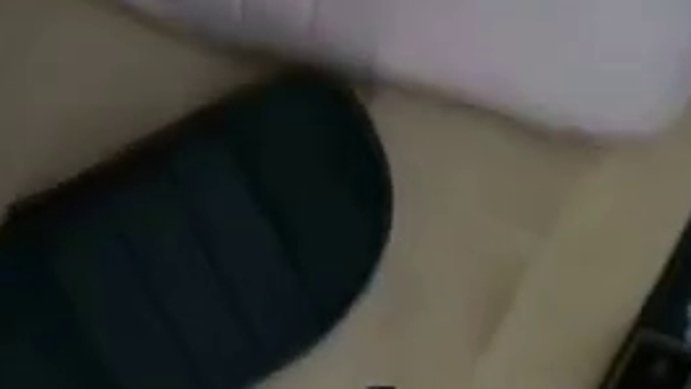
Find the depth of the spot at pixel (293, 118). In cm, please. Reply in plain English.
Seen from the camera, the spot at pixel (293, 118) lies at a depth of 29.0cm.
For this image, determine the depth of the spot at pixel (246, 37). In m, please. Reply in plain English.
The spot at pixel (246, 37) sits 0.305m from the camera.
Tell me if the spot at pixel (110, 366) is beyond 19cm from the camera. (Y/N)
Y
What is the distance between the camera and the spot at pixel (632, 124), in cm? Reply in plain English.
The z-distance from the camera to the spot at pixel (632, 124) is 33.0cm.
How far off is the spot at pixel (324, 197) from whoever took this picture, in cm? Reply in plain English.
The distance between the lens and the spot at pixel (324, 197) is 28.8cm.
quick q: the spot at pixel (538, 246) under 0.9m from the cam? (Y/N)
Y
